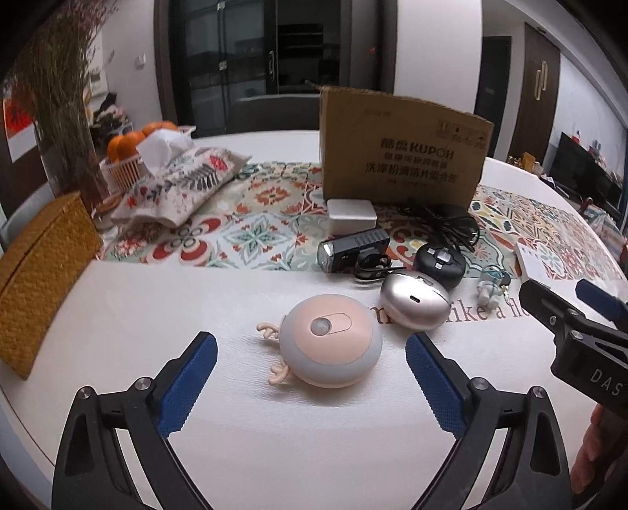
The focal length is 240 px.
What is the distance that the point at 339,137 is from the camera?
25.1 centimetres

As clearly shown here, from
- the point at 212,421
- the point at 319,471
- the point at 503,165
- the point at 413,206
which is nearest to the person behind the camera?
the point at 319,471

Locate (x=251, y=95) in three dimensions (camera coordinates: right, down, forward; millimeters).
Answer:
(-400, -1134, 1271)

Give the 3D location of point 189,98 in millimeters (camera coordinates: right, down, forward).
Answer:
(-862, -1195, 1242)

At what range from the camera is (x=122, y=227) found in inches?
11.67

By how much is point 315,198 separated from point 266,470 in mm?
315

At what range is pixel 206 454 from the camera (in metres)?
0.111

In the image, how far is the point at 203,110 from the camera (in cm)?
132.3

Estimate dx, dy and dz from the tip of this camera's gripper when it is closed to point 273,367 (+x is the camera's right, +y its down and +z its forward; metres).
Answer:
(-0.024, 0.031, 0.017)

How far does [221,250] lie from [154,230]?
13.0 centimetres

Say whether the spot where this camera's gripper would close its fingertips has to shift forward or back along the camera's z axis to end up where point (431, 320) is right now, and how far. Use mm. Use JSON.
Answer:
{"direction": "forward", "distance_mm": 33}

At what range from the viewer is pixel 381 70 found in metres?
1.074

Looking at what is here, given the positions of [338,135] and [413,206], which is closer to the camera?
[338,135]

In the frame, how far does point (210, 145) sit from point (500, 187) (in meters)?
0.773

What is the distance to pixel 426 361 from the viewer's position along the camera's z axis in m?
0.086

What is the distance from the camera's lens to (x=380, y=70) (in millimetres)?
1083

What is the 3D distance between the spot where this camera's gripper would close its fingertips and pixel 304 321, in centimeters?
2.4

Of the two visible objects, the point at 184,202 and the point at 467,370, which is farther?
the point at 184,202

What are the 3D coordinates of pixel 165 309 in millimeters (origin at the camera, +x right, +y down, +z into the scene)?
(-136, 39, 193)

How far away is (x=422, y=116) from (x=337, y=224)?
17.1 centimetres

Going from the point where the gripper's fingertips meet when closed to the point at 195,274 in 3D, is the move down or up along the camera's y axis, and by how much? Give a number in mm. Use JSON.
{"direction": "up", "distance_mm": 27}

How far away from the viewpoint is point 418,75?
1.006m

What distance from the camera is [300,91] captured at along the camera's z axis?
2589 mm

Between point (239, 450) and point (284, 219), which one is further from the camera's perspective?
point (284, 219)

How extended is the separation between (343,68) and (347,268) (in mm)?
1680

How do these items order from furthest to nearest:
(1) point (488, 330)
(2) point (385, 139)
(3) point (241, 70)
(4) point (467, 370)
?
(3) point (241, 70)
(2) point (385, 139)
(1) point (488, 330)
(4) point (467, 370)

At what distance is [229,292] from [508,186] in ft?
2.167
